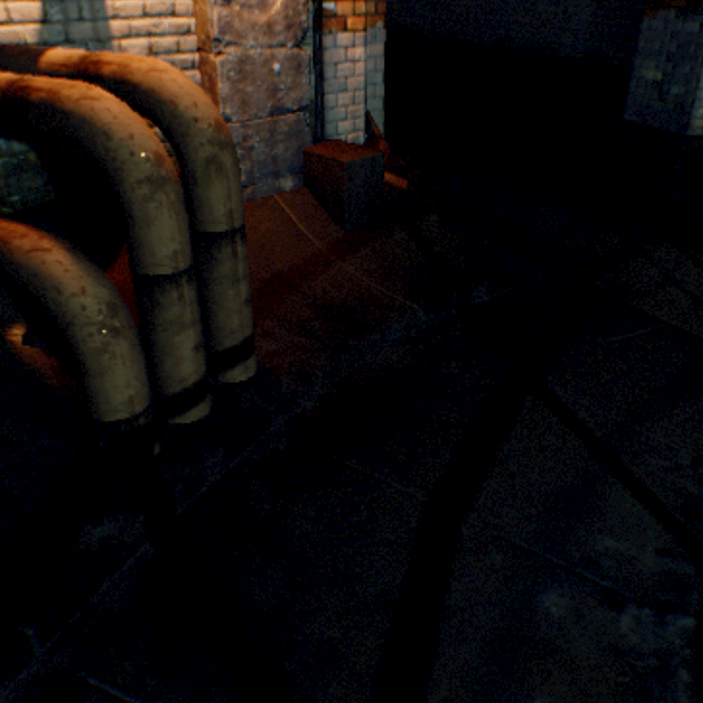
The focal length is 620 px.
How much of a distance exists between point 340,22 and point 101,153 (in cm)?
244

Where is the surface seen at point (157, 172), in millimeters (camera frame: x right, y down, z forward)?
(-642, -603, 2023)

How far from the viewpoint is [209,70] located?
335 cm

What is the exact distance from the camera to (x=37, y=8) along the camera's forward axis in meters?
2.69

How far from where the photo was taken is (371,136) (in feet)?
14.3

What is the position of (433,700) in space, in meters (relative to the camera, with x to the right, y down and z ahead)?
(0.22, 0.91, 1.74)

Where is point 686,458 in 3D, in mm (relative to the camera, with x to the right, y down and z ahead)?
(1355, 417, 2502)

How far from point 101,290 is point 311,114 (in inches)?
101

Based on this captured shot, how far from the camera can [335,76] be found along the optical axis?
3933 mm

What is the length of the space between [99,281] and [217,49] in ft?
6.18

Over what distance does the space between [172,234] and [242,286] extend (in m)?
0.48

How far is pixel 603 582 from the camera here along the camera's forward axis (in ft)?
6.66

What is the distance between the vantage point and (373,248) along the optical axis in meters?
3.87

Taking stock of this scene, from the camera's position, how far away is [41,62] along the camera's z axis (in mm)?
2395

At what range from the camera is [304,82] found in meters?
3.71

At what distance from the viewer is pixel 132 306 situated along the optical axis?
3.03 metres

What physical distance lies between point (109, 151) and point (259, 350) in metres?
1.23
